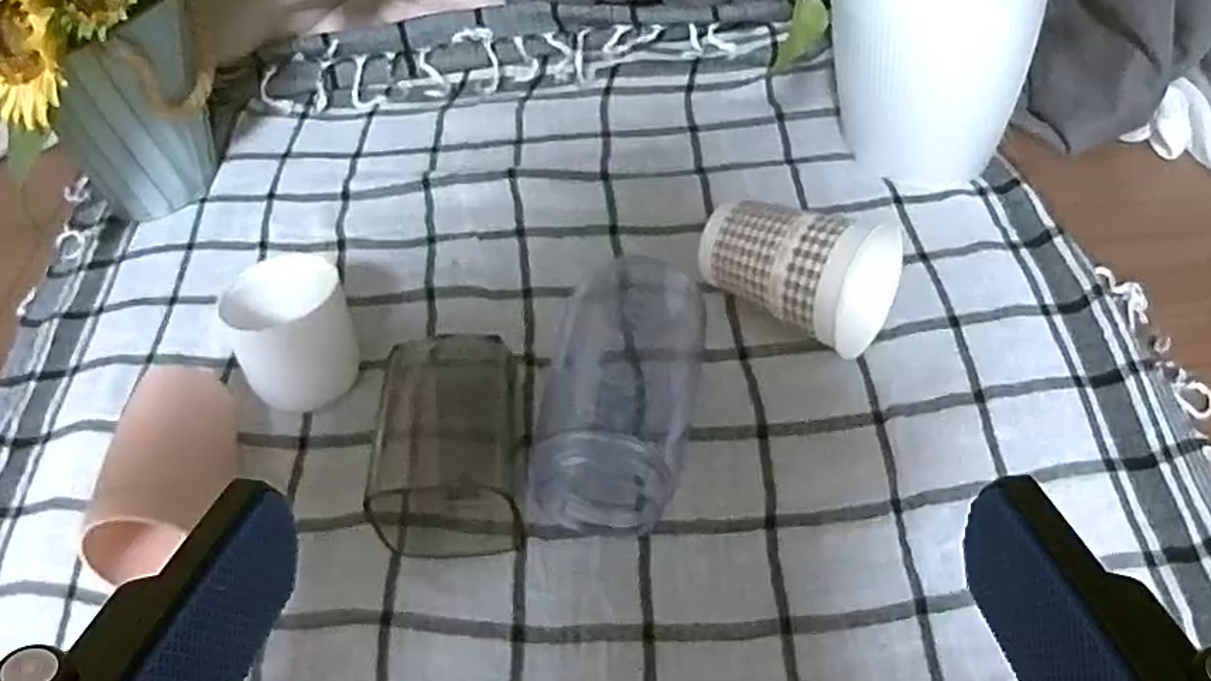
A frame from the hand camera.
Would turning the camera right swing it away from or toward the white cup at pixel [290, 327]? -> away from
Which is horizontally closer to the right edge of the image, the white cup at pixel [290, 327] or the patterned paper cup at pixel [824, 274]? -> the patterned paper cup
